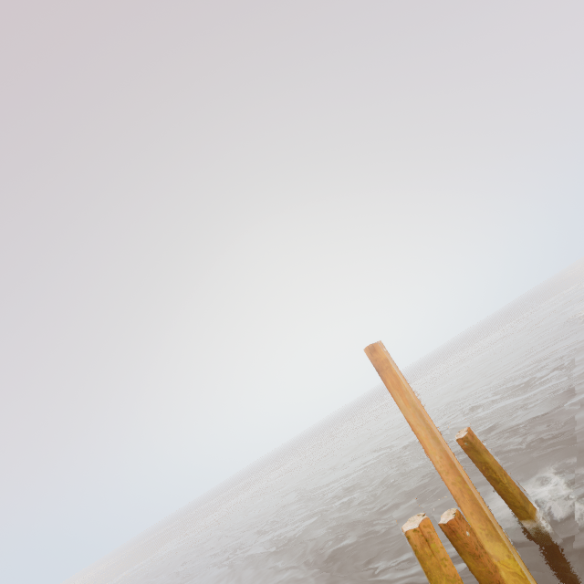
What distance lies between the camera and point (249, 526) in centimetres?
3180

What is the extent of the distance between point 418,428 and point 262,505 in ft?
147

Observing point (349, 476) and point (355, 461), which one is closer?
point (349, 476)

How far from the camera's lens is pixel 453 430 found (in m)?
21.5

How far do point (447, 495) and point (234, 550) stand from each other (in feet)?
73.4

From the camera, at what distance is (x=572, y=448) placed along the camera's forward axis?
10.8m

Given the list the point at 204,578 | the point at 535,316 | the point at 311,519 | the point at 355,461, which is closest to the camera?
the point at 311,519

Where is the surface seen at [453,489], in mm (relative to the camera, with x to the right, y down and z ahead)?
(2442, 2978, 4402)

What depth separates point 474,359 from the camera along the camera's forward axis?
55.0 meters

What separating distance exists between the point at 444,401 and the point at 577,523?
28992 millimetres

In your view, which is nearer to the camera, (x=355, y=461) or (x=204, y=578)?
(x=204, y=578)

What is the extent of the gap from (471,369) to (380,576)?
43.3m

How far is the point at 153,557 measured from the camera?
59625mm

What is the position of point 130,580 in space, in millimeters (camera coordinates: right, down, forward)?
(-25699, 46084, 46594)

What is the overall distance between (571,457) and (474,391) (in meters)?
21.0

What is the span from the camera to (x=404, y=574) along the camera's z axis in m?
9.73

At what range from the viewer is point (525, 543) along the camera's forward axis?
8023mm

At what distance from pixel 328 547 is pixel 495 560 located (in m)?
14.6

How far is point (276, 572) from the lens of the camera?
16.0 meters

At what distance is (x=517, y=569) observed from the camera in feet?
12.9

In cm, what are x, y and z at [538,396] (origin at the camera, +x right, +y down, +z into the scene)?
(1503, 636, 1778)

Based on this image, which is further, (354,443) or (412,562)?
(354,443)

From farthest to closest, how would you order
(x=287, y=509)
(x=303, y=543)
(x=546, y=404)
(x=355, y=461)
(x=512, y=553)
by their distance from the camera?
(x=355, y=461) → (x=287, y=509) → (x=303, y=543) → (x=546, y=404) → (x=512, y=553)
